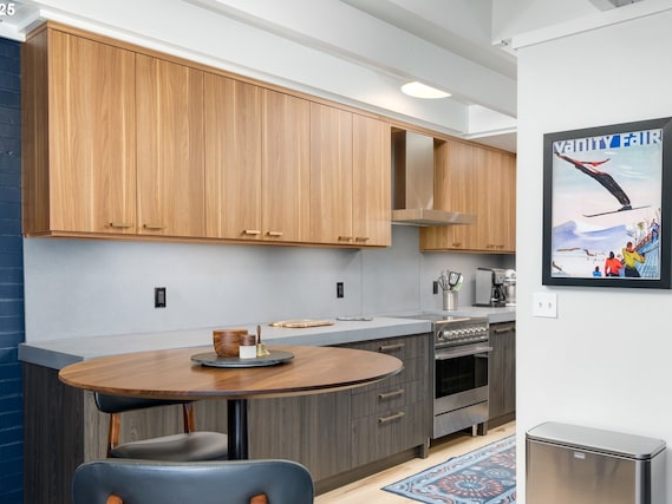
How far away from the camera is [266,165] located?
12.1 ft

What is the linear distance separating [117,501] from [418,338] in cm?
316

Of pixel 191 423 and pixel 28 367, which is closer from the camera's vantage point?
pixel 191 423

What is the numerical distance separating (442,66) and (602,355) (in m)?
2.17

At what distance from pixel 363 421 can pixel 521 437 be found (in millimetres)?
1122

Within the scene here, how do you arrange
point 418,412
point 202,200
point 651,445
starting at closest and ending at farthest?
point 651,445
point 202,200
point 418,412

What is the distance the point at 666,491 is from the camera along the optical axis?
96.4 inches

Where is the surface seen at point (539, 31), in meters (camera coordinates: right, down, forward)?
(0.93, -1.01, 2.80)

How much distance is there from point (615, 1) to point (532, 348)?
1.62 meters

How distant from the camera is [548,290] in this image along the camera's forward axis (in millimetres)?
2814

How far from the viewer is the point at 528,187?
9.35 ft

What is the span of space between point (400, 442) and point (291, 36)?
2606 mm

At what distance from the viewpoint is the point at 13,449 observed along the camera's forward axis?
295cm

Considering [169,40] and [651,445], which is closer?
[651,445]

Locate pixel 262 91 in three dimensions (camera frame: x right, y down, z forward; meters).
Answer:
(-0.44, -0.96, 3.66)

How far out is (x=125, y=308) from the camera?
3.40 meters

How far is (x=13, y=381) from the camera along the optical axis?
9.68ft

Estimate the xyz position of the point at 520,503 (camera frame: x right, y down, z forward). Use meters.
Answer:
(0.85, 1.16, 2.84)

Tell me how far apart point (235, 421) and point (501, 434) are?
347 centimetres

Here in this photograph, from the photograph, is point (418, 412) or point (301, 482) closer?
point (301, 482)

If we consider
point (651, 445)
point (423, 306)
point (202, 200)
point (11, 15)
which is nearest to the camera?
point (651, 445)

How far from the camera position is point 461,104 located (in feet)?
17.3

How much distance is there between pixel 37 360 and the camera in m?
2.81
